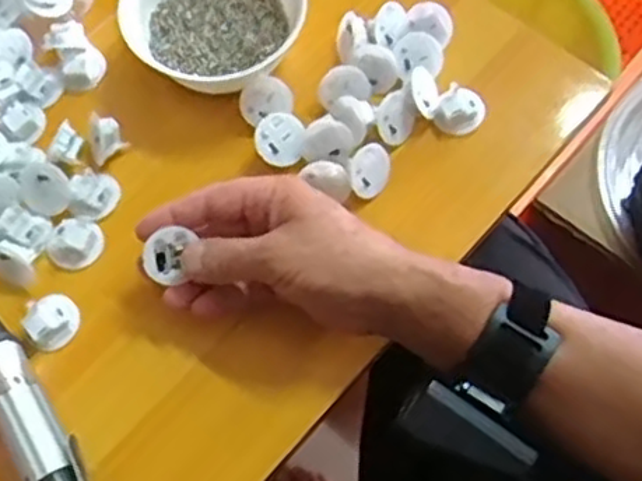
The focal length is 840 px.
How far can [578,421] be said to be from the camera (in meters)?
0.421

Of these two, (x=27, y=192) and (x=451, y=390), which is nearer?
(x=451, y=390)

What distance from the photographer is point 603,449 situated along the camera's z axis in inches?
16.54

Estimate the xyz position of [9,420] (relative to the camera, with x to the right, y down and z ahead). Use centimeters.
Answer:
(-16.6, 9.6, 45.7)

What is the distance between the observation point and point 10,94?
55.3 cm

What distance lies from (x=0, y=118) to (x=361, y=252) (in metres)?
0.267

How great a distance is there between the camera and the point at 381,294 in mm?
428

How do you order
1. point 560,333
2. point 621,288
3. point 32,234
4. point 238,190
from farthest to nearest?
point 621,288, point 32,234, point 238,190, point 560,333

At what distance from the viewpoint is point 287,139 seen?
526 millimetres

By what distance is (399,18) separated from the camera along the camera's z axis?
21.74 inches

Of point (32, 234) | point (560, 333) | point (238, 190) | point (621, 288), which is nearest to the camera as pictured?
point (560, 333)

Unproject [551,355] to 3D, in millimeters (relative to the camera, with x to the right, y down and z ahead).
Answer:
(116, 58, 419)

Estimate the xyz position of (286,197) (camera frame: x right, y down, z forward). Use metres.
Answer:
(-0.019, -0.023, 0.457)

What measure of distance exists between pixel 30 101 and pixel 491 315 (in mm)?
333

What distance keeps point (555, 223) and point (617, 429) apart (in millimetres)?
315

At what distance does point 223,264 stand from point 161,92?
17.6cm

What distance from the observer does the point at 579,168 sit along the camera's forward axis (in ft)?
2.297

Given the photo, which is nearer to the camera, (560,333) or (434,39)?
(560,333)

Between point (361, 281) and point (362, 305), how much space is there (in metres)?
0.015

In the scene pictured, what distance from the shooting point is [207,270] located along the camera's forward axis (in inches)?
18.09

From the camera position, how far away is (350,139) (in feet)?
1.714

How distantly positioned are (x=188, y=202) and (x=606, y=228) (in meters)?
0.376
